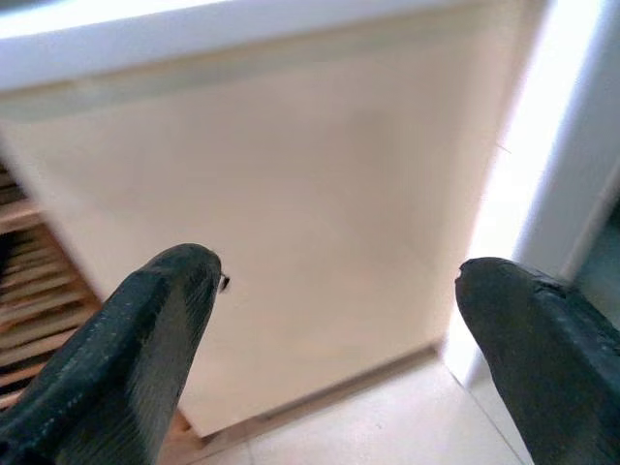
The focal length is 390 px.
Looking through the camera, the surface at (343, 46) is about 35.9 centimetres away.
Between the surface at (415, 418) and the surface at (245, 46), the one more in the foreground is the surface at (245, 46).
The surface at (508, 97) has a depth from the camera of 49.0 centimetres.
Along the camera's viewing axis, the surface at (20, 151) is 31.9 centimetres out.
The distance between the lens and the surface at (592, 48) is 41.7 centimetres.
